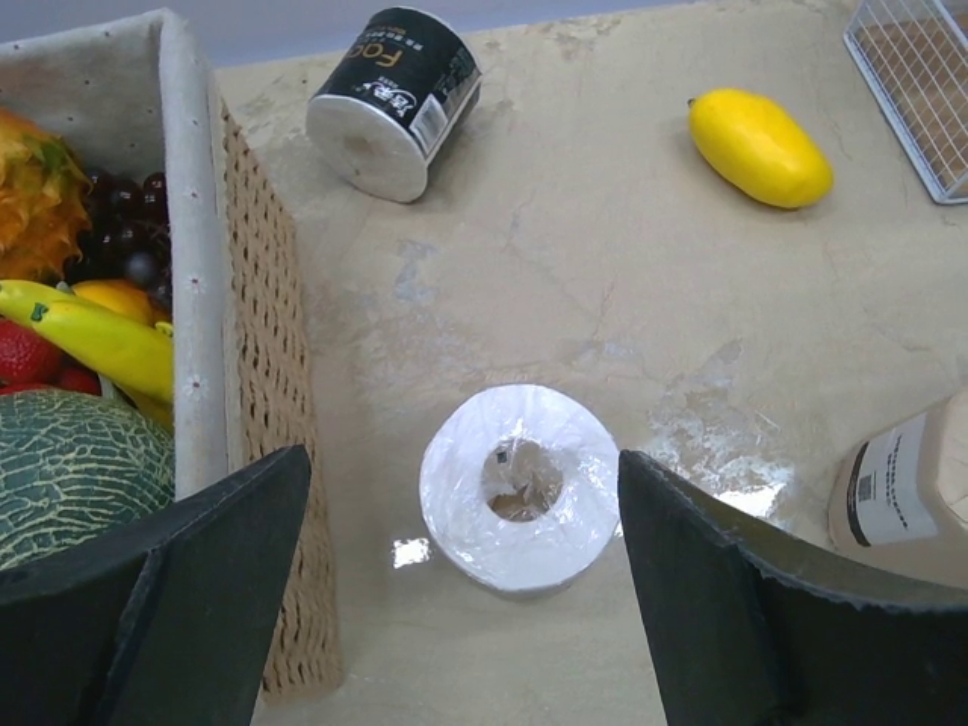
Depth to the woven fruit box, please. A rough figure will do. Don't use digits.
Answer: Thirty-four centimetres.
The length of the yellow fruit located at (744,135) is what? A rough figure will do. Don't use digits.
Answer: Twelve centimetres.
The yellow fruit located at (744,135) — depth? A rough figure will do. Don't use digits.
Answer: Forty-three centimetres.
